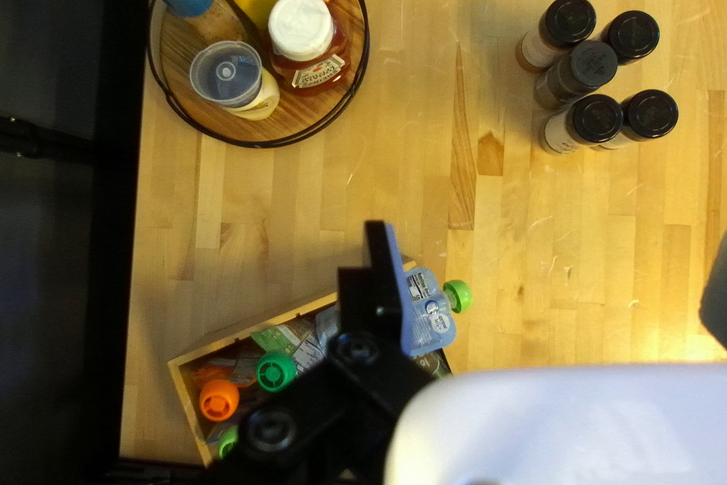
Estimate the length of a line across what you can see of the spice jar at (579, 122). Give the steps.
True size ≈ 4.1 cm
Opposite edges: (572, 103), (588, 145)
Size in the image = √((588 - 572)² + (145 - 103)²) = 45 px
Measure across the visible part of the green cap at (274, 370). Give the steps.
True size ≈ 3.4 cm
Opposite edges: (260, 385), (289, 356)
Size in the image = √((289 - 260)² + (385 - 356)²) = 41 px
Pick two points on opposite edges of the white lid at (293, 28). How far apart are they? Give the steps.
True size ≈ 5.2 cm
Opposite edges: (271, 36), (331, 17)
Size in the image = √((331 - 271)² + (36 - 17)²) = 63 px
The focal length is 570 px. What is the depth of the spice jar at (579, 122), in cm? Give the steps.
Distance from the camera = focal length · true size / size in the image = 570 · 4.1 / 45 = 51.9 cm
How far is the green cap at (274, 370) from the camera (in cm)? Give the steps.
Distance from the camera = focal length · true size / size in the image = 570 · 3.4 / 41 = 47.3 cm
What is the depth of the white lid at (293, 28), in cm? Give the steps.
Distance from the camera = focal length · true size / size in the image = 570 · 5.2 / 63 = 47.0 cm
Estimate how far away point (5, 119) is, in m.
0.68
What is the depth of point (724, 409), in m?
0.07
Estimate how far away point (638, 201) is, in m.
0.61
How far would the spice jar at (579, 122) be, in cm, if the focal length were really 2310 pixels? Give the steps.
Distance from the camera = focal length · true size / size in the image = 2310 · 4.1 / 45 = 210.5 cm
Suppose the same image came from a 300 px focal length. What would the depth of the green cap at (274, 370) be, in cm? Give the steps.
Distance from the camera = focal length · true size / size in the image = 300 · 3.4 / 41 = 24.9 cm
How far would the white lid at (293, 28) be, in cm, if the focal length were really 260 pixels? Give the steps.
Distance from the camera = focal length · true size / size in the image = 260 · 5.2 / 63 = 21.5 cm
